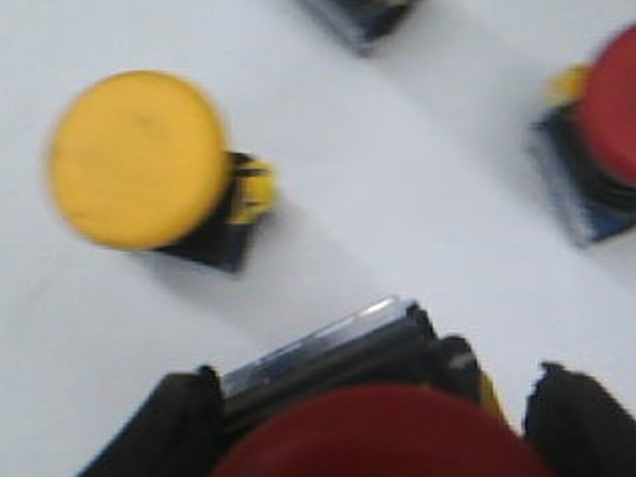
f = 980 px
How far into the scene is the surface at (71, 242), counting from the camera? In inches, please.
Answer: Close to 11.1 inches.
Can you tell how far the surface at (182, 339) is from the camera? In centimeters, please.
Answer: That's 27.4 centimeters.
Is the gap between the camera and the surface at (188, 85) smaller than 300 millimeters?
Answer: yes
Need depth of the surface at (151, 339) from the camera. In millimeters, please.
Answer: Roughly 275 millimeters from the viewpoint.
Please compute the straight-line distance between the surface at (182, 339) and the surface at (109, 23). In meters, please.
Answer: Roughly 0.095 meters.
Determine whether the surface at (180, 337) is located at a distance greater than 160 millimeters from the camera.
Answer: yes
